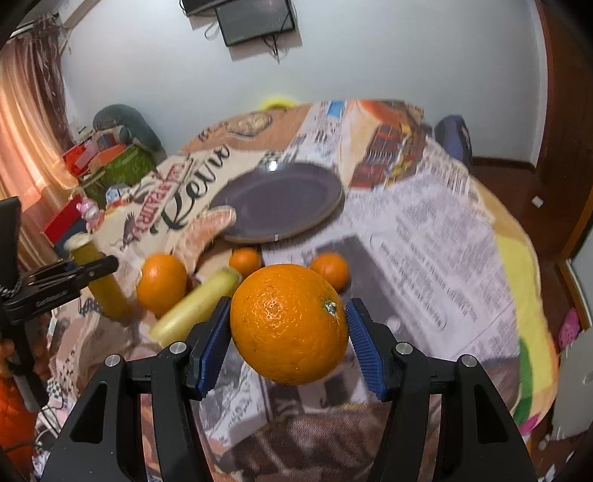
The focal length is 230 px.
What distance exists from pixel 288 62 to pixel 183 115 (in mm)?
755

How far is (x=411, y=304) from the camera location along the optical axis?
0.18 metres

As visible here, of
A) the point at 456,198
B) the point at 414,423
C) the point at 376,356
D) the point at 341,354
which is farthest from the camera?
the point at 456,198

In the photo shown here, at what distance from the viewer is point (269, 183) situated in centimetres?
36.7

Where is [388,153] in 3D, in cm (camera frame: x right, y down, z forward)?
(17.0, -16.1, 38.6)

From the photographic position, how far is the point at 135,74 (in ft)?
3.26

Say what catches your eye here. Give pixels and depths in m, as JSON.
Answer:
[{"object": "newspaper-print cloth", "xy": [427, 237], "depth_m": 0.237}]

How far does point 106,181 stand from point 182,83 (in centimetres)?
79.3

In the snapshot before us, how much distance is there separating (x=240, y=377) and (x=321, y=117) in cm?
57.9

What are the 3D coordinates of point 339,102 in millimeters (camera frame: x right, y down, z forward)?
(124, -393, 571)

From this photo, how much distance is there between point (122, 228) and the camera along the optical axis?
0.37 meters

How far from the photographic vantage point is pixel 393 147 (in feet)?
1.32

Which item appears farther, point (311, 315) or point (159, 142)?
point (159, 142)

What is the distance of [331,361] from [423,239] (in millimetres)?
200

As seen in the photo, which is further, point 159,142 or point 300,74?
point 159,142

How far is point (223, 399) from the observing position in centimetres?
14.2

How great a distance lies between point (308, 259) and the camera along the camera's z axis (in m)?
0.25

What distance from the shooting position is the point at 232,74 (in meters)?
1.08
